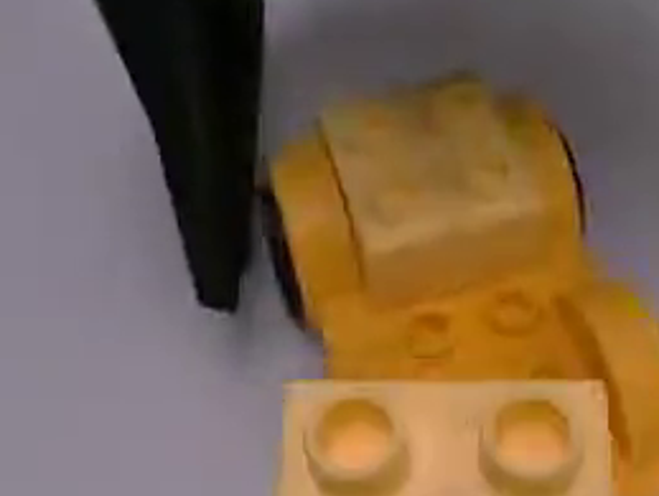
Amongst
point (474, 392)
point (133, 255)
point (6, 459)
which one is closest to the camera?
point (474, 392)

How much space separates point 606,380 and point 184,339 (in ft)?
0.293

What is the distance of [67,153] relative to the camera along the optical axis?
0.242m

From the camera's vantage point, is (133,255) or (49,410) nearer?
(49,410)

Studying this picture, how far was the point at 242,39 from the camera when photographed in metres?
0.202

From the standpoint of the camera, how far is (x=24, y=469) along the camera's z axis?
0.639 feet

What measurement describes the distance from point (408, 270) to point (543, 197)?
0.027 metres

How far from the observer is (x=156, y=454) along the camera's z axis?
19.3cm

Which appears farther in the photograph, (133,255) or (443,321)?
(133,255)

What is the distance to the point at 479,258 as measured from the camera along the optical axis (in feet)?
0.578

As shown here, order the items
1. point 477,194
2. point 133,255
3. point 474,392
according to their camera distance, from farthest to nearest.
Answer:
point 133,255 > point 477,194 > point 474,392

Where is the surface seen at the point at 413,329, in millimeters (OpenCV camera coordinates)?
(15, 14, 177)

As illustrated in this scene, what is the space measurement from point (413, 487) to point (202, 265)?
0.096m

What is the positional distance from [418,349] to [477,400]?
0.077 metres

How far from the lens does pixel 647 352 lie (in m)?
0.156

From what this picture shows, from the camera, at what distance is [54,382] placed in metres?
0.206

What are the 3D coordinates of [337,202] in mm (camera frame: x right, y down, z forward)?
(2, -8, 181)

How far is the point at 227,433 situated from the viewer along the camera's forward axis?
0.637ft

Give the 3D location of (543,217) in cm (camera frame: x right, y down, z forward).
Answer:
(3.8, -0.5, 17.5)

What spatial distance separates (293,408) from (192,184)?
8.4cm

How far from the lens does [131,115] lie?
24.8 cm

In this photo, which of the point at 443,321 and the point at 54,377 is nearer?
the point at 443,321
